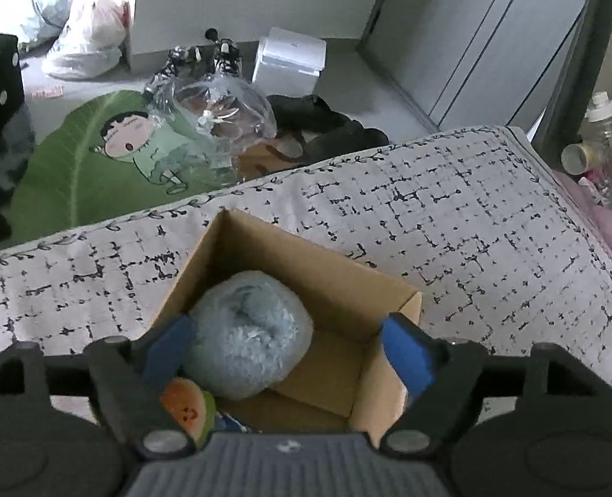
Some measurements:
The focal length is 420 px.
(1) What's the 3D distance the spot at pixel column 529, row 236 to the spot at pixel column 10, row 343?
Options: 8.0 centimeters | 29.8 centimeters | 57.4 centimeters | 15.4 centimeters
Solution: 57.4 centimeters
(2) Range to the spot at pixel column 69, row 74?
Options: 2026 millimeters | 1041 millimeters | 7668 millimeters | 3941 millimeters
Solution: 1041 millimeters
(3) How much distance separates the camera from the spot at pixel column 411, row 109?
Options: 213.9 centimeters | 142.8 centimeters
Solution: 142.8 centimeters
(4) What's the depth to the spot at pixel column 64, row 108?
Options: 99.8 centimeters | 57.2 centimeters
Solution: 99.8 centimeters
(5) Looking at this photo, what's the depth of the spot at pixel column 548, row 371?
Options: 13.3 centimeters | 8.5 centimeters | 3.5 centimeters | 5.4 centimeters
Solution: 8.5 centimeters
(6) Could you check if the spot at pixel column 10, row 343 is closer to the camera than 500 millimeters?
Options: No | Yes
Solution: Yes
